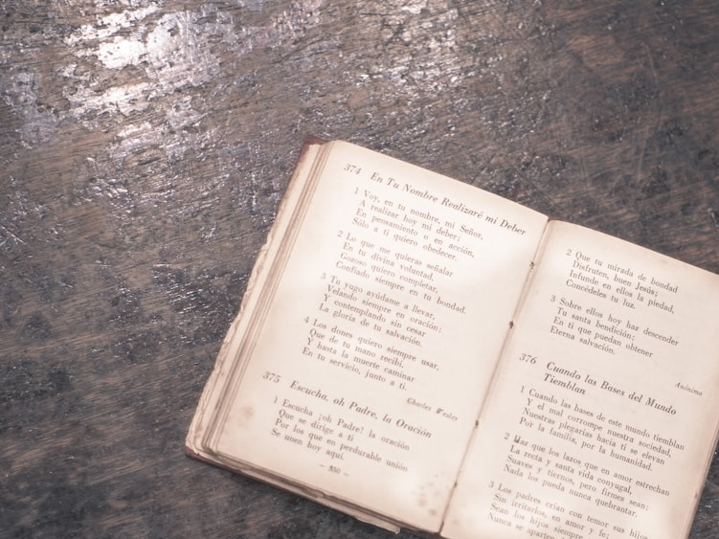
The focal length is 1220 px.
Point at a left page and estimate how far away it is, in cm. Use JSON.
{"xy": [369, 334], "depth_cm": 48.1}
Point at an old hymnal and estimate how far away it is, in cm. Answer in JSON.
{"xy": [478, 375], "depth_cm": 48.2}
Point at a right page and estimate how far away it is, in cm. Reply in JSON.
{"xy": [603, 417], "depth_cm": 48.7}
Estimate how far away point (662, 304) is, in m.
0.492
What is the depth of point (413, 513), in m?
0.477
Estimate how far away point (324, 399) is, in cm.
47.8
